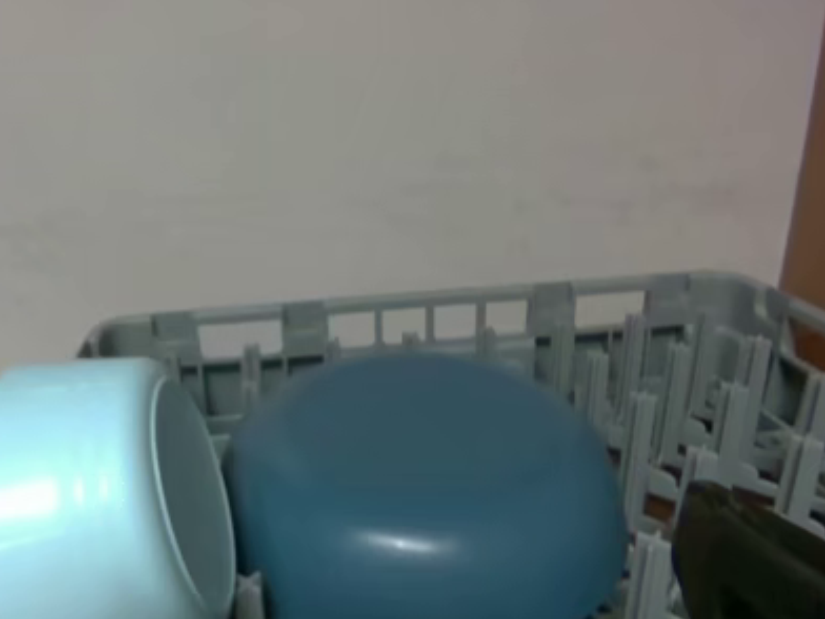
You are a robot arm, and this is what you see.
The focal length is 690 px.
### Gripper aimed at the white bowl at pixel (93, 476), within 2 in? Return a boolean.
False

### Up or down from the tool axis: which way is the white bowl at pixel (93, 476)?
To aim directly at the white bowl at pixel (93, 476), the end effector must shift, in its own frame, down.

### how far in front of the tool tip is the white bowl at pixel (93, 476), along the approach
The forward offset of the white bowl at pixel (93, 476) from the gripper's fingertips along the tool axis is 79 mm.

